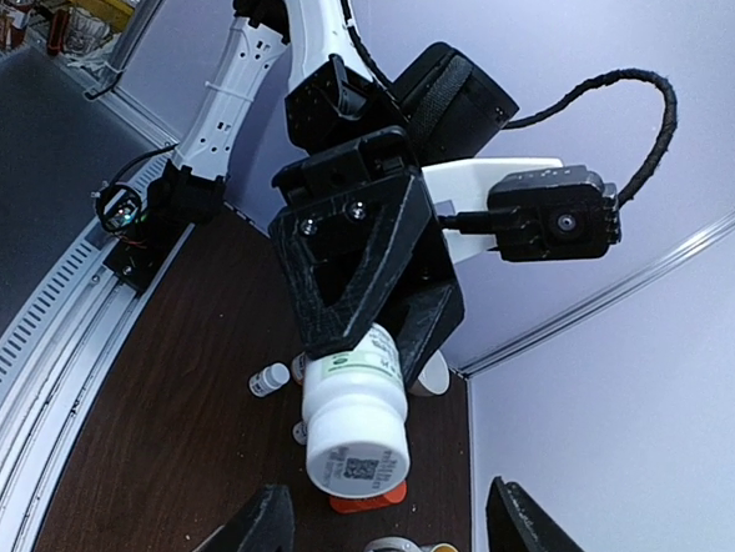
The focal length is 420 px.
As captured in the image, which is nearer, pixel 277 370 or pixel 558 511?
pixel 277 370

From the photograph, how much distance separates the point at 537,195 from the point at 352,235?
7.3 centimetres

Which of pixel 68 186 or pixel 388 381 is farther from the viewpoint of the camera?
pixel 68 186

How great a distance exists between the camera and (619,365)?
0.729 metres

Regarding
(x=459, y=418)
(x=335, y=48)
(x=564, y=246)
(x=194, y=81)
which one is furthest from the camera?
(x=459, y=418)

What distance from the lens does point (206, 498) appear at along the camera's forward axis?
42.7cm

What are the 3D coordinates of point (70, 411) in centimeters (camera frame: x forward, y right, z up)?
(36.4, -32.2, -14.5)

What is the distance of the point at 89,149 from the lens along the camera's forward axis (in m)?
0.531

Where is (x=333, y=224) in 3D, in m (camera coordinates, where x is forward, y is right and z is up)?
(0.162, -0.013, 0.020)

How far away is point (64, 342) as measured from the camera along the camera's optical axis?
0.394 metres

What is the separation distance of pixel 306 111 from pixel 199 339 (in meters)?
0.375

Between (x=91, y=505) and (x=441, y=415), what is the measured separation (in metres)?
0.676

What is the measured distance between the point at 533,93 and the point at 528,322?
0.527 m

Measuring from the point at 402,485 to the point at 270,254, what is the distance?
1.433ft

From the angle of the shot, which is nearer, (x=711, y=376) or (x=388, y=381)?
(x=388, y=381)

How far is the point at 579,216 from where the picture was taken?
149mm

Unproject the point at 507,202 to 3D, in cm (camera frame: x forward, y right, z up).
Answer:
(16.1, 5.6, 2.9)

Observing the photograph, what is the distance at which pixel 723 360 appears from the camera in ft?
1.827

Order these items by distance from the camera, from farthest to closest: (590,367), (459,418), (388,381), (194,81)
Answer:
(459,418)
(590,367)
(194,81)
(388,381)

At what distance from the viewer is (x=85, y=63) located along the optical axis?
1.905 ft

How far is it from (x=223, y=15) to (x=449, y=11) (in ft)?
1.108

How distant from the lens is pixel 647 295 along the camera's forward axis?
0.766m

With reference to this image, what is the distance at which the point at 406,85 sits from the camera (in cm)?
24.3
